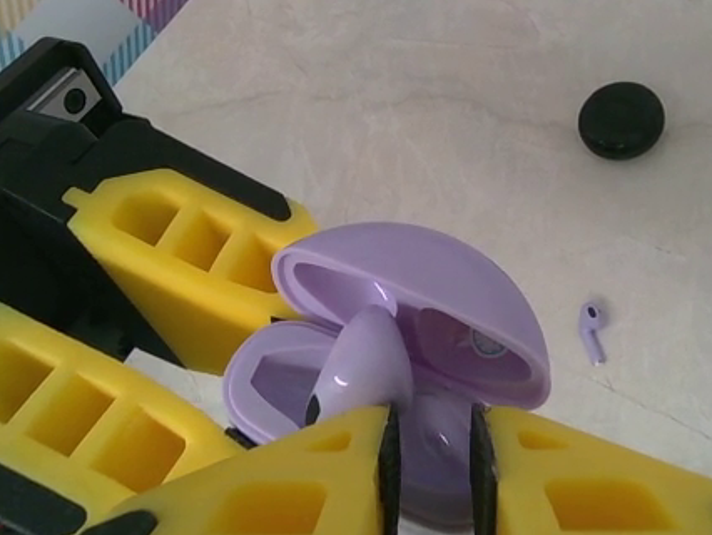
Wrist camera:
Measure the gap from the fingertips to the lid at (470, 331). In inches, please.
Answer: I'd put it at 0.6 in.
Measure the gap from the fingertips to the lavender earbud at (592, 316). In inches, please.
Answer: I'd put it at 10.9 in.
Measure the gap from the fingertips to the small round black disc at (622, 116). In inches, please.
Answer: I'd put it at 12.6 in.
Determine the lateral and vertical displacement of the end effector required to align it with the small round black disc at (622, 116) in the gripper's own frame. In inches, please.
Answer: It's 4.4 in right and 2.2 in down.
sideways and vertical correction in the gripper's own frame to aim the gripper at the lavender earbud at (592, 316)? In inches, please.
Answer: It's 3.5 in right and 5.6 in down in the gripper's frame.
